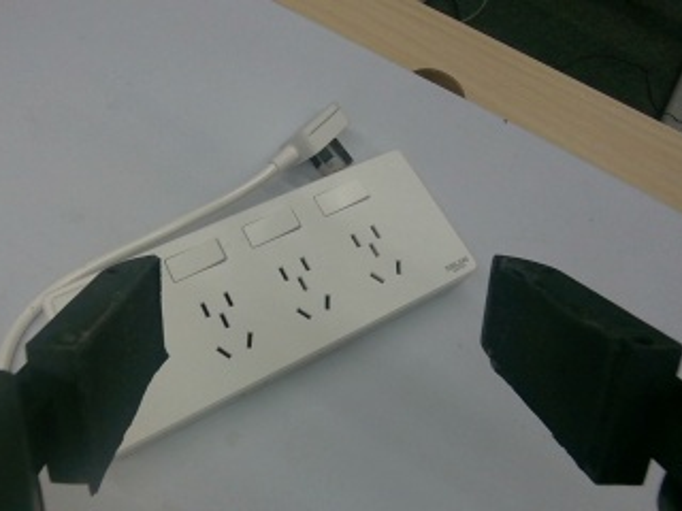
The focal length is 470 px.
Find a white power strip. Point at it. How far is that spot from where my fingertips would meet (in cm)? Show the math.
Where the fingertips would meet: at (317, 282), depth ≈ 11.2 cm
White power strip: at (286, 277), depth ≈ 23.9 cm
Ahead = object depth - fingertip depth = 23.9 - 11.2 = 12.7 cm
Right of the fingertips ≈ -0.6 cm
Down from the fingertips ≈ 0.5 cm
Distance = √(ahead² + right² + down²) = √(12.7² + (-0.6)² + 0.5²) = 12.7 cm
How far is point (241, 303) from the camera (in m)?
0.23
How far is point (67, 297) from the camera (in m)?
0.23
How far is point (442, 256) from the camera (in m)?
0.25
